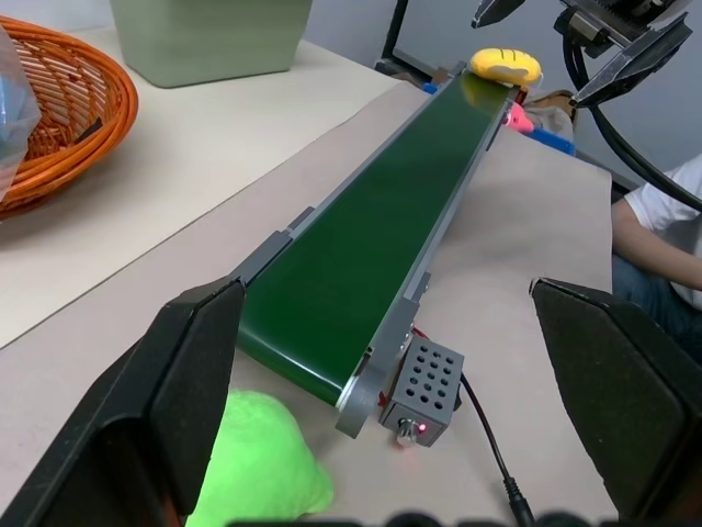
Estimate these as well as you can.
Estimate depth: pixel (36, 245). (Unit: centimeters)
30.7 centimeters
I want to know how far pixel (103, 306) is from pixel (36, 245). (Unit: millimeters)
77 millimeters
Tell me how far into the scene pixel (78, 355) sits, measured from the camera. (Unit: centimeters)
25.7 centimeters
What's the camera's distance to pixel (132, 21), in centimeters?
49.3 centimeters
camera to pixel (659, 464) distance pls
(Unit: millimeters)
63 millimeters
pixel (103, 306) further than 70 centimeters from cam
no
